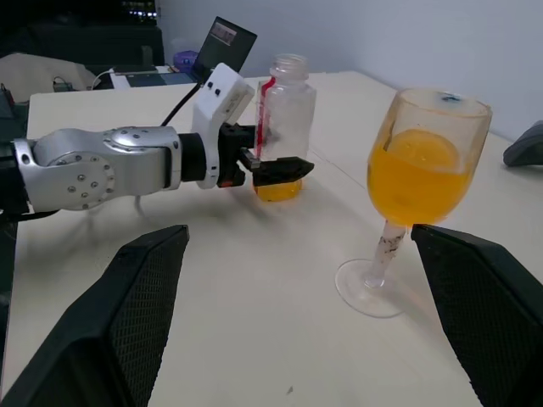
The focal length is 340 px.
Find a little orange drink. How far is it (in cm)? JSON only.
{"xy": [279, 191], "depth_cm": 39.8}
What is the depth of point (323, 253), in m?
0.337
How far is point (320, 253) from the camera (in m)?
0.337
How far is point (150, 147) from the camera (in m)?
0.301
